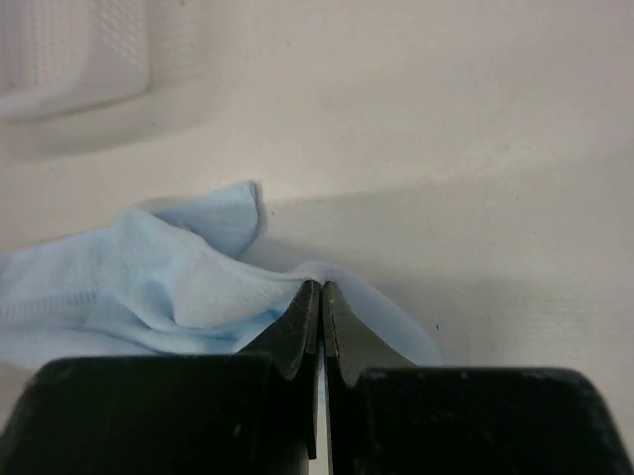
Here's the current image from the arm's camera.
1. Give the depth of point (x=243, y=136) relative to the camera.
Point (x=243, y=136) sits about 36.6 cm away.
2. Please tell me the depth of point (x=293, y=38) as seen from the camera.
34.5 cm from the camera.
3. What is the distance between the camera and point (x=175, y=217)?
About 38.5 cm from the camera.
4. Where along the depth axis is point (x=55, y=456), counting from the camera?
Its depth is about 2.9 cm.
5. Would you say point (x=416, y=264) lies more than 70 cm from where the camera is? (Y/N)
N
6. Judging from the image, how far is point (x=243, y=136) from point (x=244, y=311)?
They're about 16.5 cm apart.
